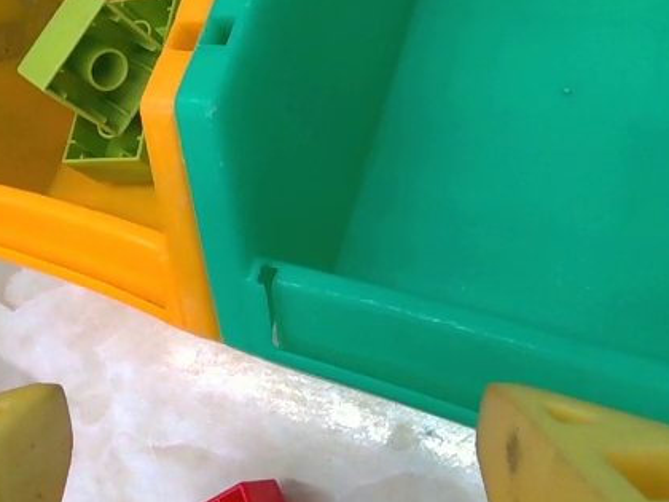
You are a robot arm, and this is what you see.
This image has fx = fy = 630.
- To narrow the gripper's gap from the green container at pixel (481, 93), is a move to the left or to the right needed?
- right
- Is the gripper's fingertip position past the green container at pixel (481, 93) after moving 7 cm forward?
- no
